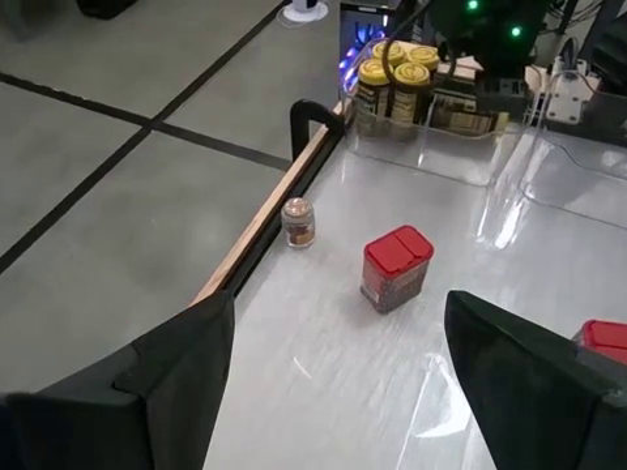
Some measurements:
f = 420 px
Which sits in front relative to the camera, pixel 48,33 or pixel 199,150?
The closer one is pixel 199,150.
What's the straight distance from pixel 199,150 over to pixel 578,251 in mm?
Looks like 1781 mm.
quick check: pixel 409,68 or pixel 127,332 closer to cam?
pixel 409,68
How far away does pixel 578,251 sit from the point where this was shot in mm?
528 mm, roughly.
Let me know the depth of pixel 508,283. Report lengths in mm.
504 mm or so.
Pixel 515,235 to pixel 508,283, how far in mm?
Around 77 mm.
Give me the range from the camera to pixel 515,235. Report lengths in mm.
I'd say 547 mm.
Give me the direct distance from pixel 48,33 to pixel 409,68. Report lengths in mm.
Around 3218 mm.
